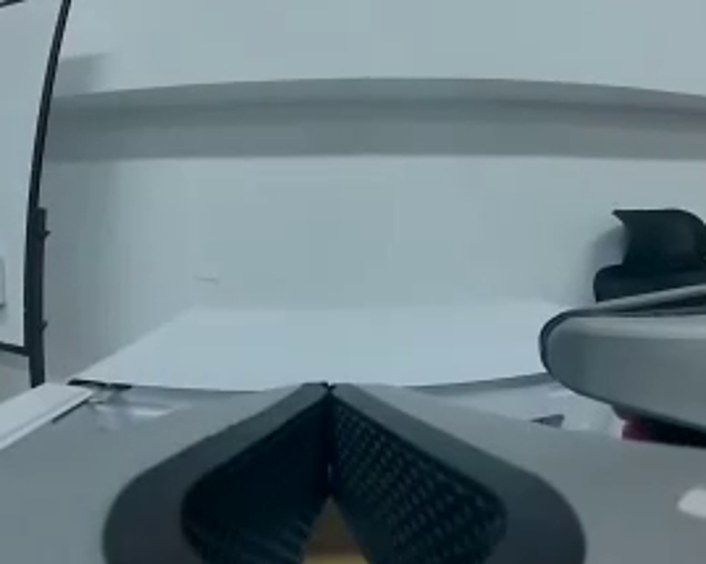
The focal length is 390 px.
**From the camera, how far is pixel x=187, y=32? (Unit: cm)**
86.2 centimeters

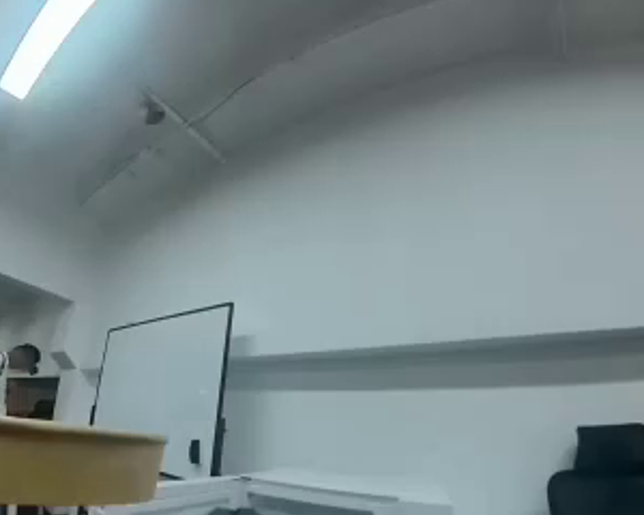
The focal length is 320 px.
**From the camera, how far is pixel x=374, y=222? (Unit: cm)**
169.6 centimeters

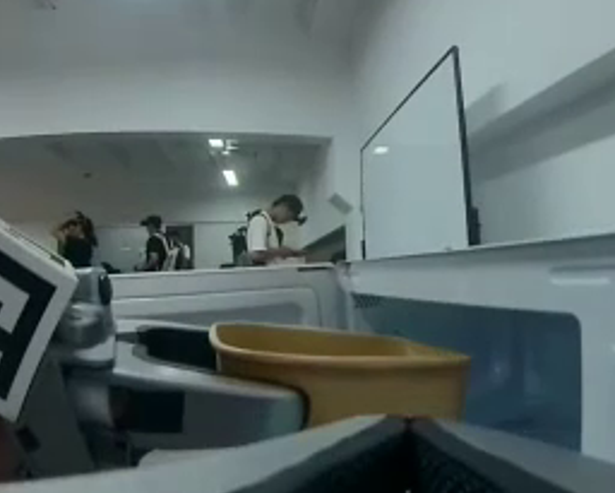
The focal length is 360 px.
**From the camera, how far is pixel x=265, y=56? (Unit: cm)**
314.6 centimeters

